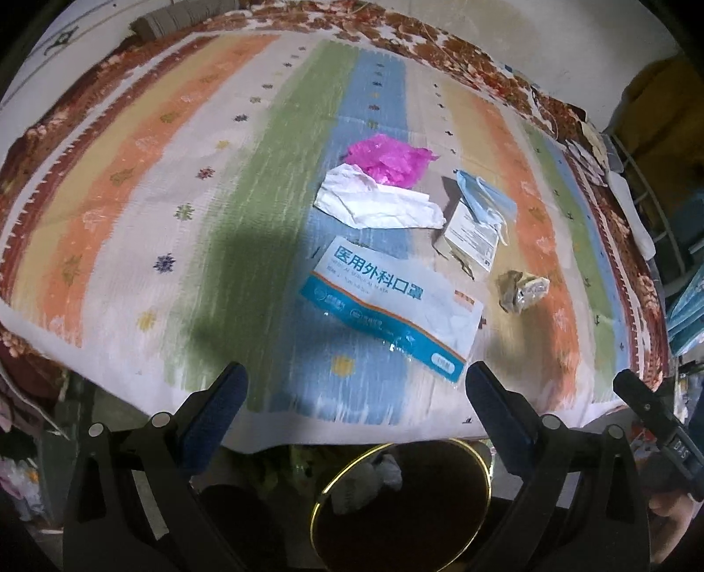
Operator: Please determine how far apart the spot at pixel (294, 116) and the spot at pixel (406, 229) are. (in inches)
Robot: 9.5 in
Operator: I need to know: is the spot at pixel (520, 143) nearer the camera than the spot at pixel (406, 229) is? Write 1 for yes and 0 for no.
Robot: 0
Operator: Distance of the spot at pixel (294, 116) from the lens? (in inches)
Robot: 13.1 in
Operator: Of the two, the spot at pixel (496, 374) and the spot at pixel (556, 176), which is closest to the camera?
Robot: the spot at pixel (496, 374)
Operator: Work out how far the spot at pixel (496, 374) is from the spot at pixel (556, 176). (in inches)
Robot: 24.6 in
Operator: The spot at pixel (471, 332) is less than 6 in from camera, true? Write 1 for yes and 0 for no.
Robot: 0
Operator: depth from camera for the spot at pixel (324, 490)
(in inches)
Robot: 9.0 in
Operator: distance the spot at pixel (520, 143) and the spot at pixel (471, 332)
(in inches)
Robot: 23.1 in
